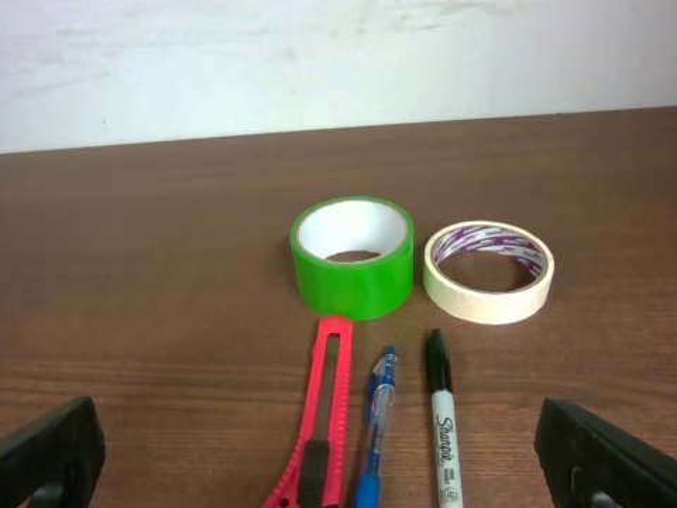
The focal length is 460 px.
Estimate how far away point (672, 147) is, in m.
0.483
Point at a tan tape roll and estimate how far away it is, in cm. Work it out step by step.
Pixel: (485, 308)
Edges: (423, 273), (552, 273)
Span in the image = 552 - 423 = 129 px
Physical span: about 8.7 cm
Distance = focal length * physical span / span in the image = 460 * 8.7 / 129 = 31.0 cm
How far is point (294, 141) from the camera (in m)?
0.589
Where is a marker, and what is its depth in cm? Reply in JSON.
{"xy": [435, 350], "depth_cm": 29.3}
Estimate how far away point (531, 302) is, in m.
0.311
